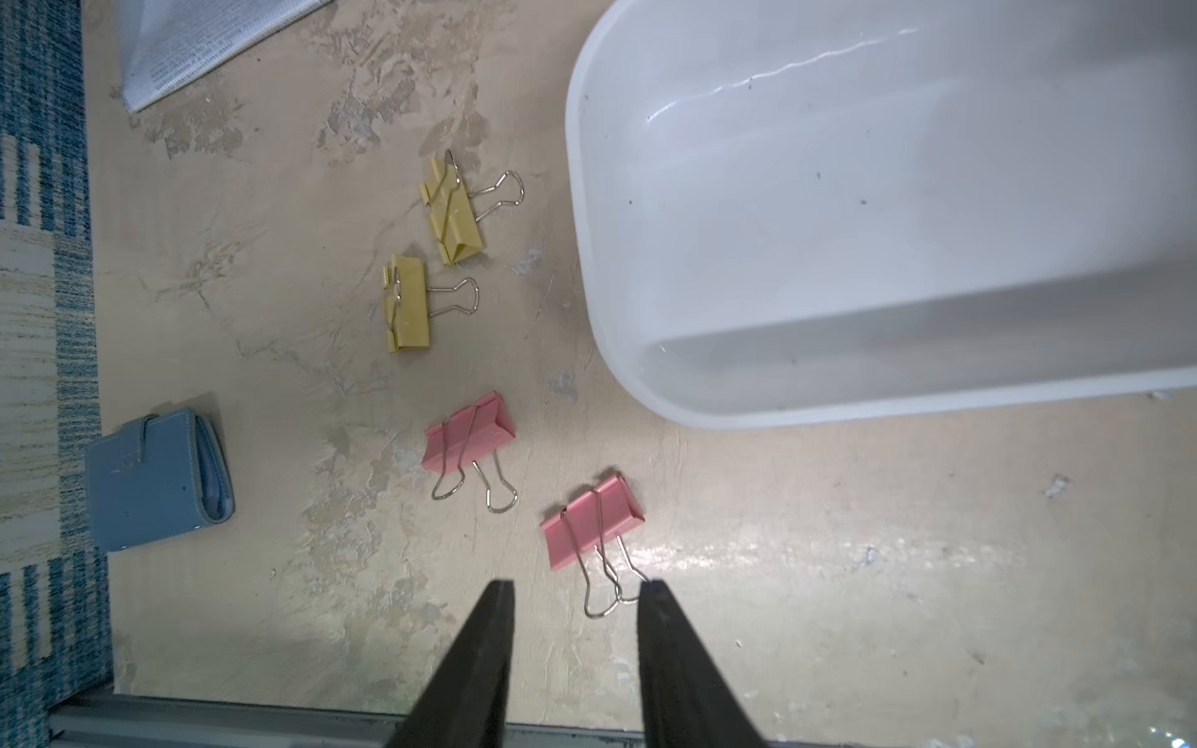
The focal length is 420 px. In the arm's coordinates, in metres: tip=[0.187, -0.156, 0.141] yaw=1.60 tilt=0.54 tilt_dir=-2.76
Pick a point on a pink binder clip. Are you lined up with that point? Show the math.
Pink binder clip: pixel (592, 522)
Spot straight below the gripper: (629, 473)
Error right in the image ≈ -0.018 m
Error up in the image ≈ -0.021 m
Image right, in the arm's axes = (cos(yaw), sin(yaw)) = (cos(1.60), sin(1.60)) = (-0.029, 1.000)
Image up, in the arm's axes = (-sin(yaw), cos(yaw)) = (-1.000, -0.029)
Move = error right × image right + error up × image up = -0.018 × (-0.029, 1.000) + (-0.021) × (-1.000, -0.029) = (0.022, -0.017) m
New position = tip + move = (0.187, -0.156) + (0.022, -0.017) = (0.209, -0.173) m
Distance to move = √(0.022² + (-0.017)²) = 0.028 m
Lined up (within 0.02 m)? 0.028 ≥ 0.02, so no
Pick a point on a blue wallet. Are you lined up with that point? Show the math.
Blue wallet: pixel (158, 479)
Spot straight below the gripper: (629, 473)
Error right in the image ≈ -0.310 m
Error up in the image ≈ -0.013 m
Image right, in the arm's axes = (cos(yaw), sin(yaw)) = (cos(1.60), sin(1.60)) = (-0.029, 1.000)
Image up, in the arm's axes = (-sin(yaw), cos(yaw)) = (-1.000, -0.029)
Move = error right × image right + error up × image up = -0.310 × (-0.029, 1.000) + (-0.013) × (-1.000, -0.029) = (0.022, -0.310) m
New position = tip + move = (0.187, -0.156) + (0.022, -0.310) = (0.209, -0.466) m
Distance to move = √(0.022² + (-0.310)²) = 0.311 m
Lined up (within 0.02 m)? 0.311 ≥ 0.02, so no
